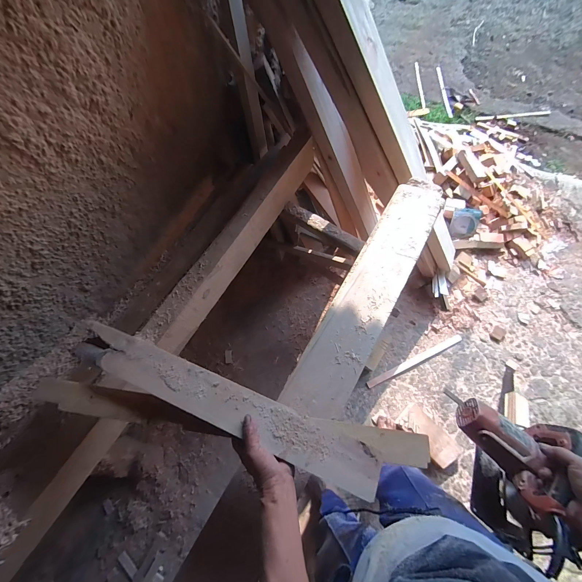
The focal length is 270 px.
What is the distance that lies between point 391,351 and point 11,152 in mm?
1387

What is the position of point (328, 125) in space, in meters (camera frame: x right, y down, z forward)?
(0.118, -0.520, 0.866)

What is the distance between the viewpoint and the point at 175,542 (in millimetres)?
1070

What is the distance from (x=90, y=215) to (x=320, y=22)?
700 mm

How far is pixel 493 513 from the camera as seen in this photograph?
1.774 ft

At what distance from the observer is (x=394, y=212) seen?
0.774 meters

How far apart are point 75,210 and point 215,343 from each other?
859 millimetres

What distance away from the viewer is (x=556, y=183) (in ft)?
5.087

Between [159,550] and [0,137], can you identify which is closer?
[0,137]

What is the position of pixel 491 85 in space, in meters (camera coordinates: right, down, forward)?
(1.492, -1.527, 2.043)

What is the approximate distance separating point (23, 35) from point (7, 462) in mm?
831

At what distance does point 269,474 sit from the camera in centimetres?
45.1

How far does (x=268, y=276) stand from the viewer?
1442 millimetres

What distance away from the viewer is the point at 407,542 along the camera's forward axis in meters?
0.382

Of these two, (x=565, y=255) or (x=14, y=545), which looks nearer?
(x=14, y=545)

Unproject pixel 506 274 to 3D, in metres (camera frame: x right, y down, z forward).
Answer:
(1.095, -0.083, 1.396)

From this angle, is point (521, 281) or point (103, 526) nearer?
point (103, 526)

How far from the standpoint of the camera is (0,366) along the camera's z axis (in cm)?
62.0

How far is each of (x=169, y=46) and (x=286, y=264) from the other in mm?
948

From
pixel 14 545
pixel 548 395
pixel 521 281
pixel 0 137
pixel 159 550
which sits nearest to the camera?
pixel 0 137

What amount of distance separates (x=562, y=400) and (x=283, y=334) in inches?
49.18

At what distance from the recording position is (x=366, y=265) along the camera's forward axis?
0.731 m

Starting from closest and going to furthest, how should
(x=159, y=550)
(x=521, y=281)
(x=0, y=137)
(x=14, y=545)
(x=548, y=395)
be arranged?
(x=0, y=137) < (x=14, y=545) < (x=159, y=550) < (x=548, y=395) < (x=521, y=281)
